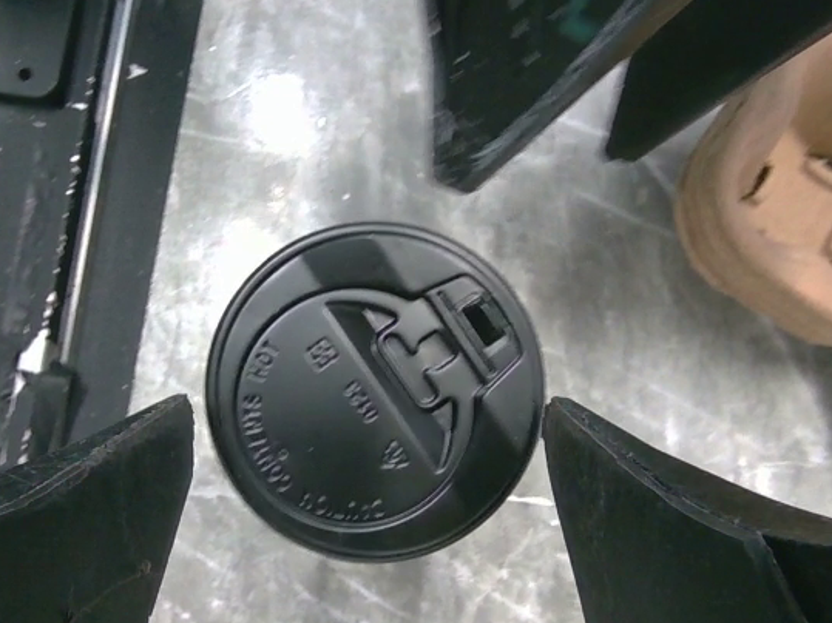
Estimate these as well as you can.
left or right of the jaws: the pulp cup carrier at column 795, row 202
For the pulp cup carrier at column 795, row 202, it's right.
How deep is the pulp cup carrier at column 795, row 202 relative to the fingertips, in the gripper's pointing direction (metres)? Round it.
Something like 0.13m.
